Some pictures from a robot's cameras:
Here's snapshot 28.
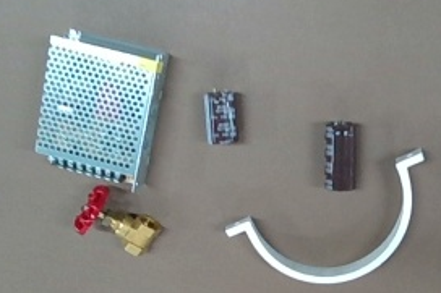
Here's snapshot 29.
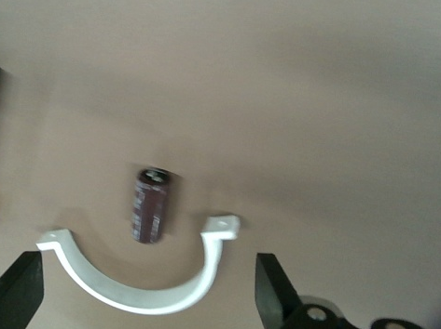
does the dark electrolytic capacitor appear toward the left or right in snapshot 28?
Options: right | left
right
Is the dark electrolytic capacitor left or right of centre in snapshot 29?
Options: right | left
left
